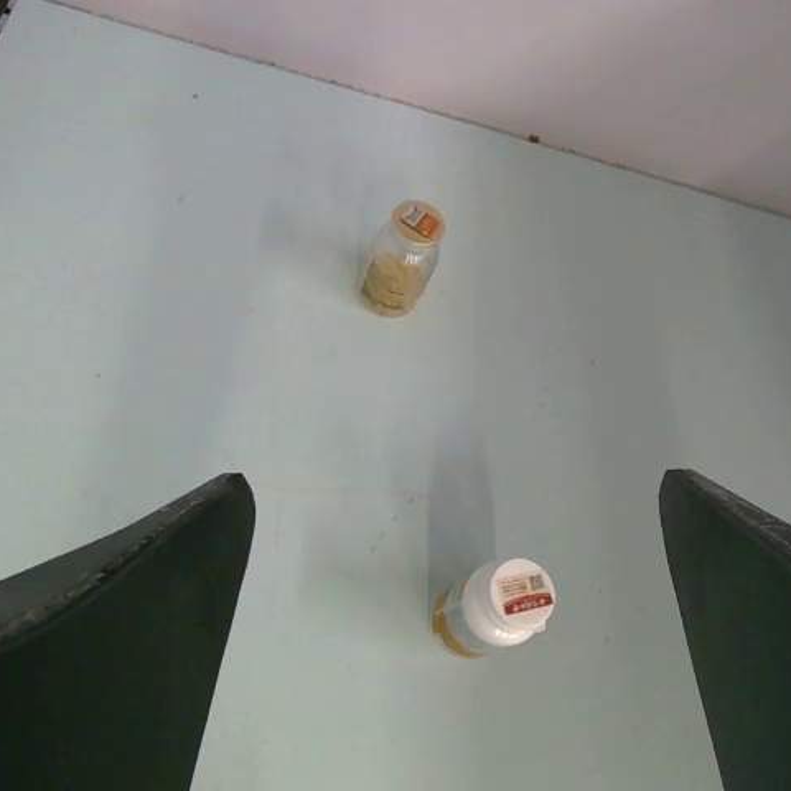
Where's the container seen at (493,610) relative to the claw, left or right?
Answer: Right.
What is the depth gap between the gripper fingertips and the container seen at (493,610), along the approach direction only?
Answer: 8.1 centimeters.
